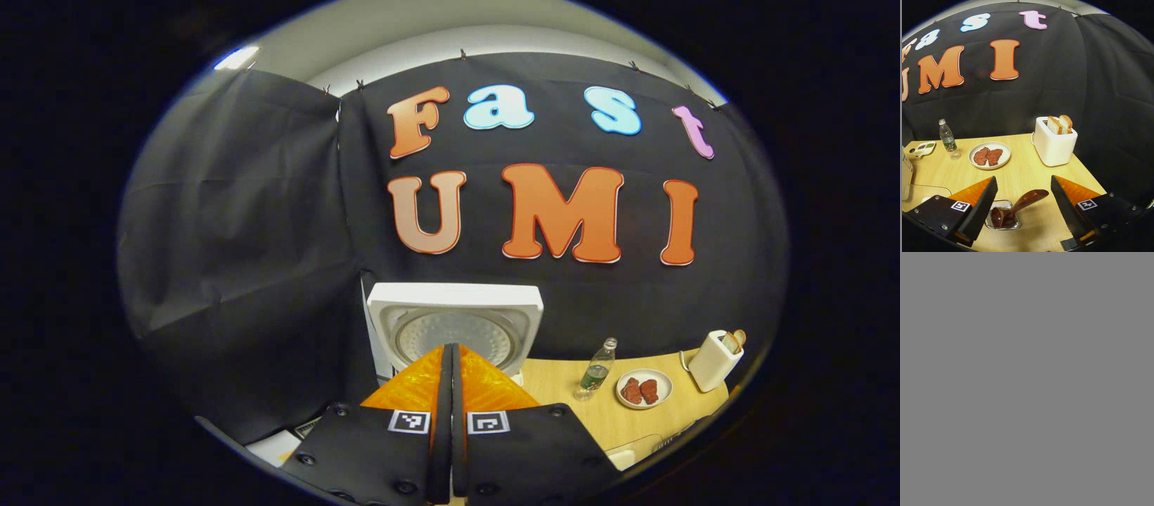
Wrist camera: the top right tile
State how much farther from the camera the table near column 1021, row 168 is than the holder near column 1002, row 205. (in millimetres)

~172mm

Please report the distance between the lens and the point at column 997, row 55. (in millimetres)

~497mm

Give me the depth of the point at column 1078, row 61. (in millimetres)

~594mm

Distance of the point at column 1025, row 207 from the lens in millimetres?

~252mm

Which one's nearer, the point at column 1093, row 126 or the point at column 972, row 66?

The point at column 972, row 66

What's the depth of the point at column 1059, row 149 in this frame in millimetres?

~388mm

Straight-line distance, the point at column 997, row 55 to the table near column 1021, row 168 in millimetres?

~664mm

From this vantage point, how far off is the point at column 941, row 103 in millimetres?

~533mm

